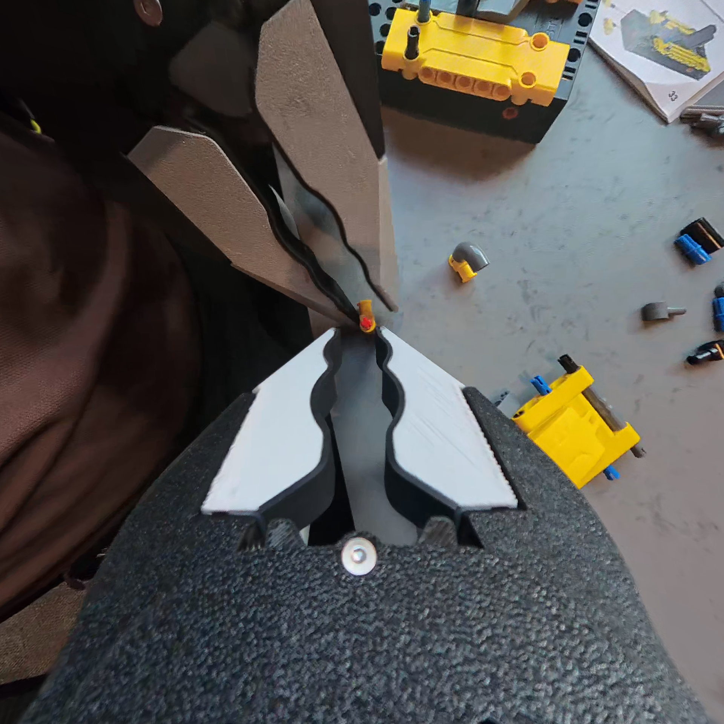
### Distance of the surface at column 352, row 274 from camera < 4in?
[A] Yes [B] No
[B]

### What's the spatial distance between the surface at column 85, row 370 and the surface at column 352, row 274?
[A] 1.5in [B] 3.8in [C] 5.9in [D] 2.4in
[C]

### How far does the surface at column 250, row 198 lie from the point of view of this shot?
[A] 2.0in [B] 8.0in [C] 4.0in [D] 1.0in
[C]

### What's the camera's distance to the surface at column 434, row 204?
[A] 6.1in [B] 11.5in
[A]

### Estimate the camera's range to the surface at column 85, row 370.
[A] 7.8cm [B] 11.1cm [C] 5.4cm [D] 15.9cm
[D]

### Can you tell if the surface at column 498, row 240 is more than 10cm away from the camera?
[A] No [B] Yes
[B]

